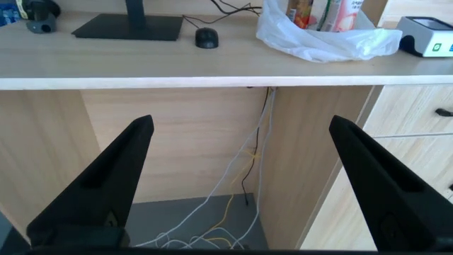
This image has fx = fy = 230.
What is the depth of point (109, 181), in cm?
8.2
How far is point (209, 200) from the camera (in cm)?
120.3
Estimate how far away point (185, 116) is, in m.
0.93
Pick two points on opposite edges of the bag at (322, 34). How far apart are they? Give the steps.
Actual span ≈ 26.3 cm
Edge pixels: (258, 25), (398, 45)
Apparent span = √((398 - 258)² + (45 - 25)²) = 141 px
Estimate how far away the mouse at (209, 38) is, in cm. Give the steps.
Actual span ≈ 4.7 cm
Edge pixels: (195, 38), (218, 38)
Apparent span = 218 - 195 = 23 px
Distance from the camera = focal length · actual span / apparent span = 230 · 4.7 / 23 = 47.0 cm
